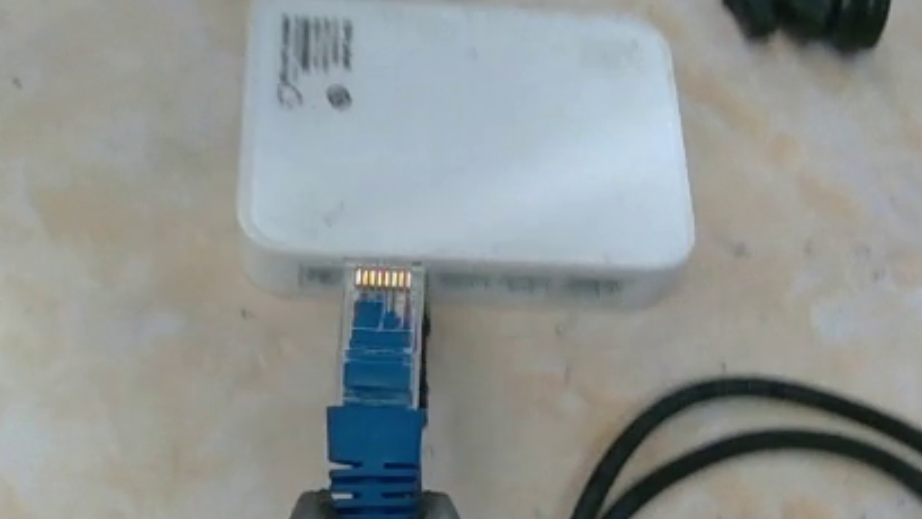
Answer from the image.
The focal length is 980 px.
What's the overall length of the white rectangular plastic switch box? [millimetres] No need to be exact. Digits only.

102

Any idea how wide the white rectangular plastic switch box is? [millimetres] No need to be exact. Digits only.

71

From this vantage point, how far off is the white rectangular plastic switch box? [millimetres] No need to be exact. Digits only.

223

